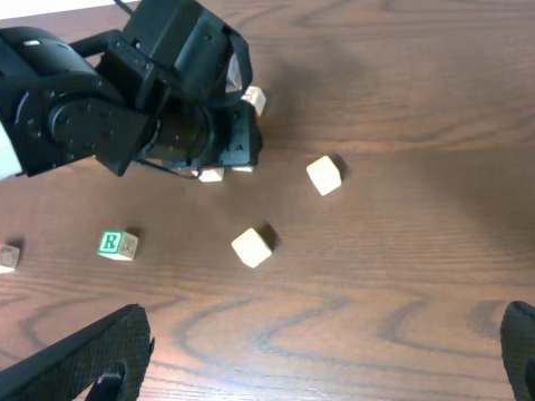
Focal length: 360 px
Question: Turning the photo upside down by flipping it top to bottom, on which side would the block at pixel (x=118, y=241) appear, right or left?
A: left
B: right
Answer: A

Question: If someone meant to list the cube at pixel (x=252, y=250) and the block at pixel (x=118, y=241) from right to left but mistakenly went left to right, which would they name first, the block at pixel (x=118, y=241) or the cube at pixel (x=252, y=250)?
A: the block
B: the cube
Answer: A

